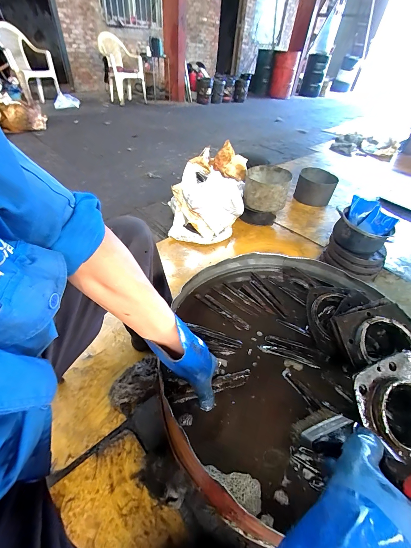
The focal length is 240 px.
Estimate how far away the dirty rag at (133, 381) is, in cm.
82.2
